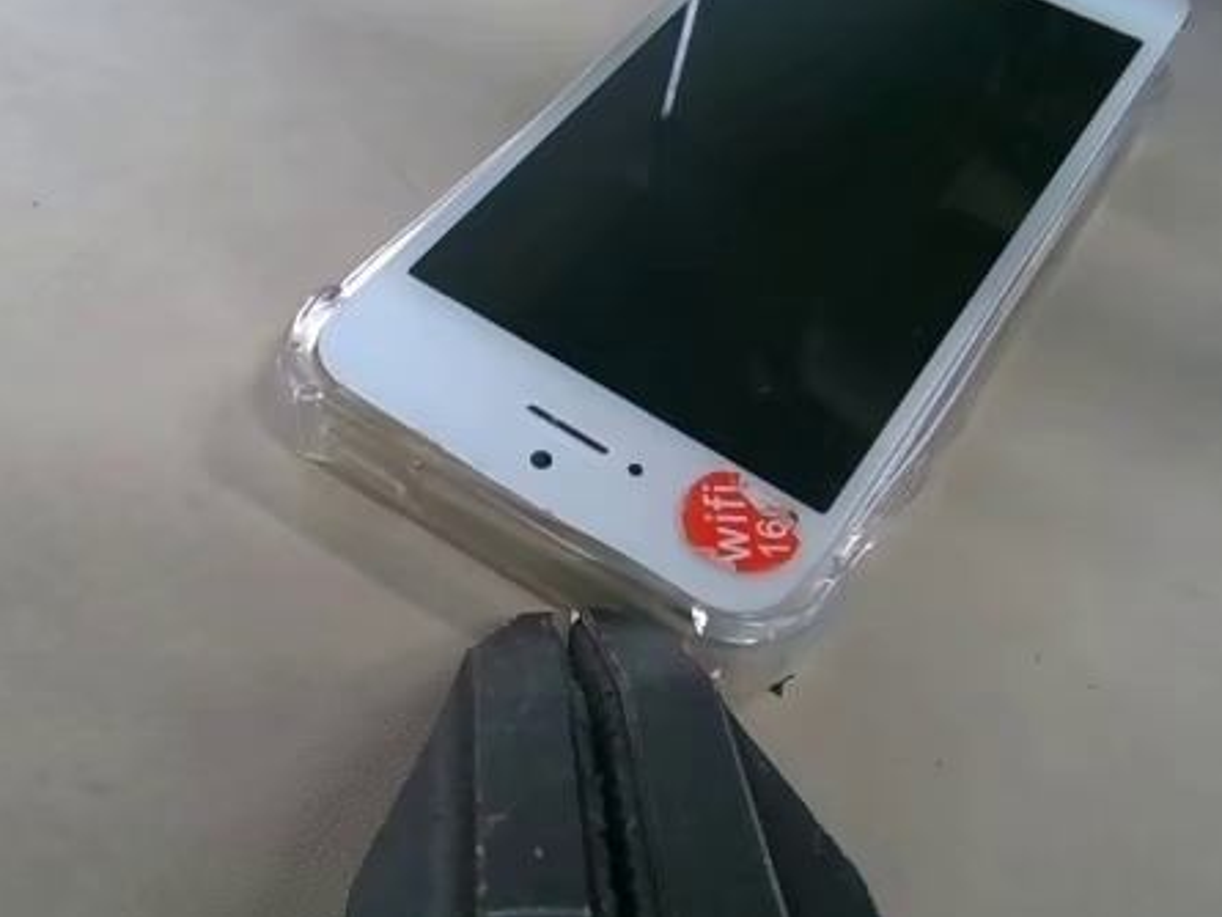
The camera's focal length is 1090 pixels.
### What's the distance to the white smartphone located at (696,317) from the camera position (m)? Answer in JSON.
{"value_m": 0.12}

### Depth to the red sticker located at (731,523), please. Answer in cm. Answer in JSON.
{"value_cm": 10}

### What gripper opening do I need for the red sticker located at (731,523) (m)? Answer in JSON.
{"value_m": 0.01}

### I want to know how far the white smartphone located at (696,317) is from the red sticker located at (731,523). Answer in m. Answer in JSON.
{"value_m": 0.03}

